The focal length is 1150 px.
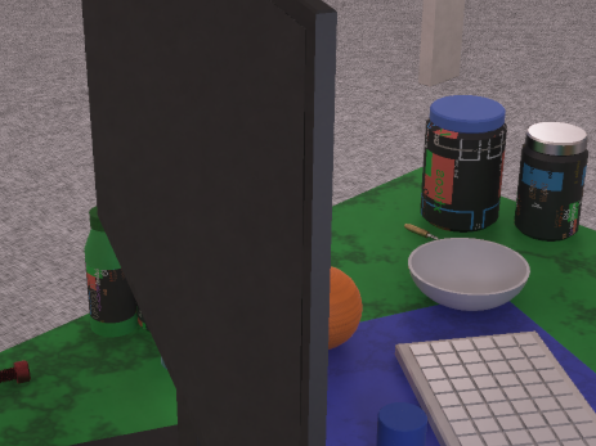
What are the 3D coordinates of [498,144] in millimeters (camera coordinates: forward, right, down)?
(1205, 208, -82)

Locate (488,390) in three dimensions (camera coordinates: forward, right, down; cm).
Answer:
(94.9, 15.6, 13.7)

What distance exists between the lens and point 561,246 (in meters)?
1.217

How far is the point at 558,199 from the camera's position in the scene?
119.8cm

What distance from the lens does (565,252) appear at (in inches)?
47.40

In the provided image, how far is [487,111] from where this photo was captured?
47.54 inches

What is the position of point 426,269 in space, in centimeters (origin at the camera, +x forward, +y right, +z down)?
(113.7, 12.6, 4.6)

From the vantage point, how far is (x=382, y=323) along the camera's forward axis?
42.24 inches

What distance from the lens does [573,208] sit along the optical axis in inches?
47.61

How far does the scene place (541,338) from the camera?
1.053 m

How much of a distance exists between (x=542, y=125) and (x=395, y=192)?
196 mm

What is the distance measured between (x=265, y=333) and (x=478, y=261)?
2.167ft

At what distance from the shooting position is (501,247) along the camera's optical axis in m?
1.140

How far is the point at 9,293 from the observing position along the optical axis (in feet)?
9.048
